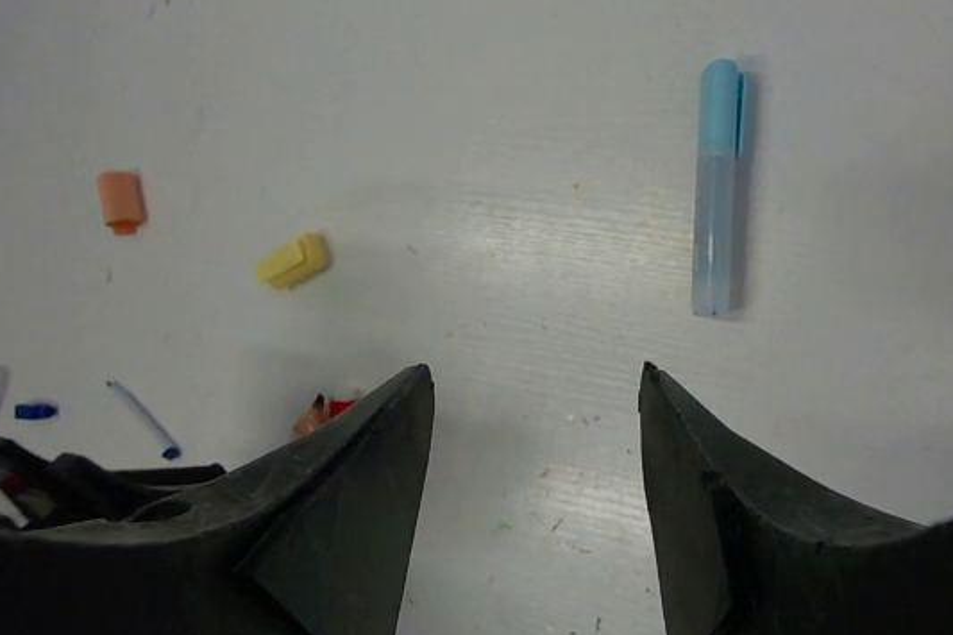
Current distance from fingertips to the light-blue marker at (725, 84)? about 21.9 cm
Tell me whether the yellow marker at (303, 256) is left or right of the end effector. left
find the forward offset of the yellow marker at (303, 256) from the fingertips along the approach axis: about 20.7 cm
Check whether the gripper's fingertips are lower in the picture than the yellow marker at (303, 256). yes
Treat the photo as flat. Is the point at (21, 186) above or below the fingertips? above
